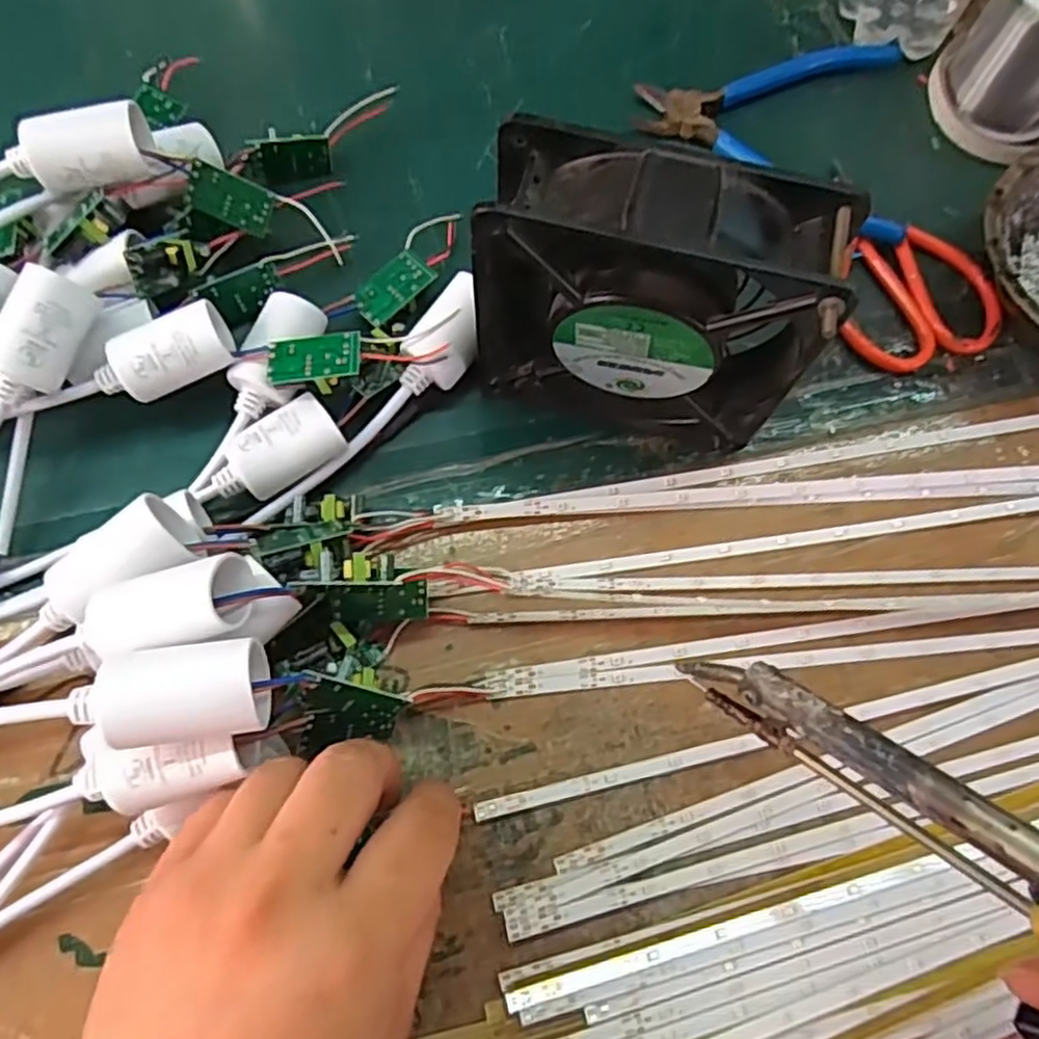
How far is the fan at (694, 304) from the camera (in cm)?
27.5
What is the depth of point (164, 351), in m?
0.287
